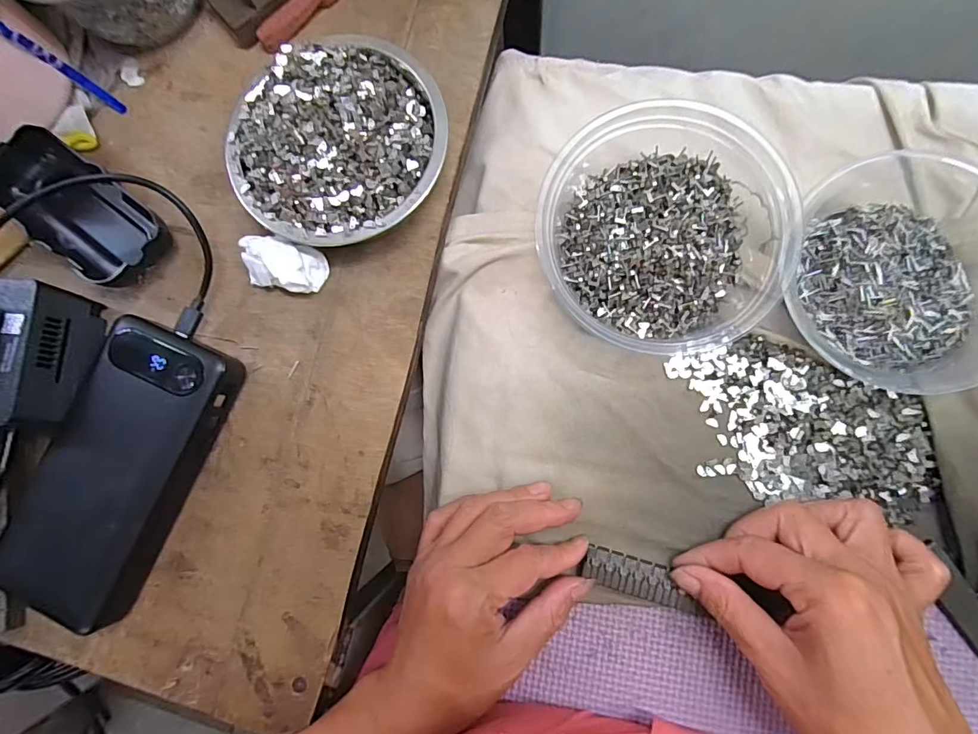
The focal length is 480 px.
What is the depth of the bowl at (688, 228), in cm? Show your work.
Opposite edges: (536, 226), (802, 226)
Actual size ≈ 15.1 cm
Size in pixels = 802 - 536 = 266 px
Depth = focal length · actual size / size in pixels = 480 · 15.1 / 266 = 27.2 cm
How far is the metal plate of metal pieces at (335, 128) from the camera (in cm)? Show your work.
Opposite edges: (224, 141), (448, 141)
Actual size ≈ 12.8 cm
Size in pixels = 448 - 224 = 224 px
Depth = focal length · actual size / size in pixels = 480 · 12.8 / 224 = 27.4 cm
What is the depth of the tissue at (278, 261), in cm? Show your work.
Opposite edges: (240, 256), (329, 272)
Actual size ≈ 5.1 cm
Size in pixels = √((329 - 240)² + (272 - 256)²) = 90 px
Depth = focal length · actual size / size in pixels = 480 · 5.1 / 90 = 27.2 cm
